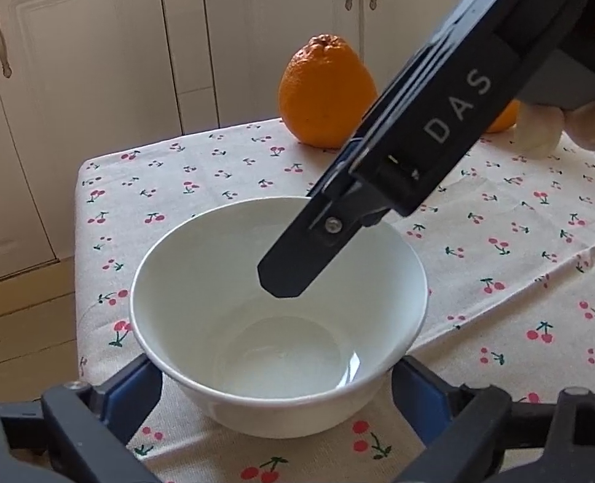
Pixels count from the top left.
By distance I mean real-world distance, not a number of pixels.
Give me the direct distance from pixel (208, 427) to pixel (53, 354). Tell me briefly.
Straight line: 94.1 cm.

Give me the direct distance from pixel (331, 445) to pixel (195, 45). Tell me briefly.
Straight line: 92.0 cm.

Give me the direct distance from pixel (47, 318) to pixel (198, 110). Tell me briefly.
Straight line: 63.2 cm.

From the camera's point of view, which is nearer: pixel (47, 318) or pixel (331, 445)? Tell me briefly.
Pixel (331, 445), by the look of it.

